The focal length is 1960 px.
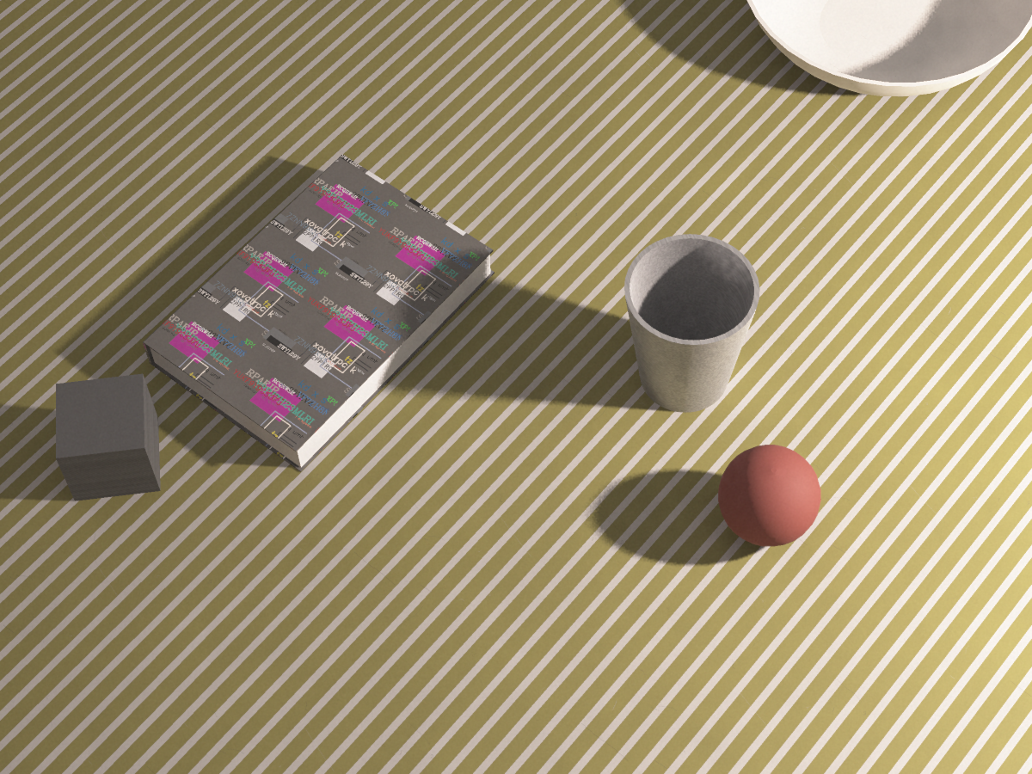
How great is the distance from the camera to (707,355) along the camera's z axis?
3.558ft

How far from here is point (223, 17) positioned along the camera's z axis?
1.327m

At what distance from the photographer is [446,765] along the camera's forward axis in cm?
103.9

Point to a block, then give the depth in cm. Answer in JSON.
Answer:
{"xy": [107, 437], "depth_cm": 109.5}

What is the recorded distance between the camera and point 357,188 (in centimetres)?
121.6

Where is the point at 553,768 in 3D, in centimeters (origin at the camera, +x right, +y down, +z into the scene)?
(2.0, 20.2, 103.7)

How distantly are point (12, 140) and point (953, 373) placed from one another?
2.024ft

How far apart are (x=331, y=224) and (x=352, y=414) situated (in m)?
0.126

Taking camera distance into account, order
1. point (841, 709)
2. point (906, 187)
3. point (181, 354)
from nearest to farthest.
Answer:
point (841, 709)
point (181, 354)
point (906, 187)

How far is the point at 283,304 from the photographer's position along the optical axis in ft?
3.841

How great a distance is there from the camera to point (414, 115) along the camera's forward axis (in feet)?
4.191

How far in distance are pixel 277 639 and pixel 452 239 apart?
272mm

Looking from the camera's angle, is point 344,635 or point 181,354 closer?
point 344,635

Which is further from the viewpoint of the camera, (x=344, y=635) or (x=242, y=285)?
(x=242, y=285)

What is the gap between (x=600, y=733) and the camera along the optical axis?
3.434 ft

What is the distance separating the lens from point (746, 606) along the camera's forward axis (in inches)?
42.68

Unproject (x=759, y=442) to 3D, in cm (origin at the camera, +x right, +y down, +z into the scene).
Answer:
(14.2, 3.2, 114.0)

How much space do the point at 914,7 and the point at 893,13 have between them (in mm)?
16

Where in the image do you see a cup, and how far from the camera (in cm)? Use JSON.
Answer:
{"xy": [692, 308], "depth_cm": 115.3}
